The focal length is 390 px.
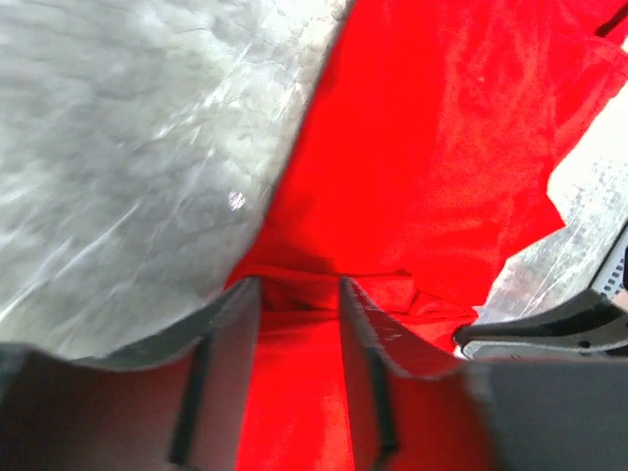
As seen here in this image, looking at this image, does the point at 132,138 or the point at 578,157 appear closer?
the point at 132,138

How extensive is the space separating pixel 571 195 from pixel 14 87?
0.407 metres

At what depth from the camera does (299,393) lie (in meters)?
0.195

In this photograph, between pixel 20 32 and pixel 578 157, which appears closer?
pixel 20 32

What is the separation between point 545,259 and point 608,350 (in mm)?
142

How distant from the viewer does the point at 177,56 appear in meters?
0.109

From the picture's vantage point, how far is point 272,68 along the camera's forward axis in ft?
0.418

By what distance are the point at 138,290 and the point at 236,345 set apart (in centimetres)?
4.6

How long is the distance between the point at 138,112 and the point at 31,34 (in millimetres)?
28

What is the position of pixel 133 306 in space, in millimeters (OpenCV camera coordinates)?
(-62, 24, 132)

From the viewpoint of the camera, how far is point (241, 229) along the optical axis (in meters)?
0.146

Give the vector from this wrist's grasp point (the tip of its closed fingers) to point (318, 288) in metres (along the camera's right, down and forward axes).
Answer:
(0.009, 0.005, 0.021)

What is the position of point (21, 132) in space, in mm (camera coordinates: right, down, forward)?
(-72, -26, 94)

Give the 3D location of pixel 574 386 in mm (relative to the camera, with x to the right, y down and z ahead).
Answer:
(22, 12, 32)

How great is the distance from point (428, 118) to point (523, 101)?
0.078 metres

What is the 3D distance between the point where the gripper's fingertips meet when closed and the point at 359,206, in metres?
0.048

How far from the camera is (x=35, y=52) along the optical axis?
0.090 meters

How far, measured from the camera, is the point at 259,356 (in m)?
0.169

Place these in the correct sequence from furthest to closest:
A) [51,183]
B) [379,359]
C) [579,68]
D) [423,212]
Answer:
[579,68] > [423,212] > [51,183] > [379,359]

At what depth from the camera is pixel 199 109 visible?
11.9cm

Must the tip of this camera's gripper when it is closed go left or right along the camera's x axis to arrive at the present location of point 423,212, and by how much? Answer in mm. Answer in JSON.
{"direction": "right", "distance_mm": 63}

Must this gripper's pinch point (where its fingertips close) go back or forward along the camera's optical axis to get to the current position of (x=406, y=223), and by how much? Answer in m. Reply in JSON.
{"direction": "forward", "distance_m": 0.043}

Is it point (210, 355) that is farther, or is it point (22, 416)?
point (210, 355)

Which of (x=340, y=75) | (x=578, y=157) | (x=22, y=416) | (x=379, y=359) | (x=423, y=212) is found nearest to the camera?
(x=22, y=416)

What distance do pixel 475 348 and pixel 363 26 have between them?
23.6 centimetres

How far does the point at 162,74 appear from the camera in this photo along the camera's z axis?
0.108 m

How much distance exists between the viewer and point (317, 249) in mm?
168
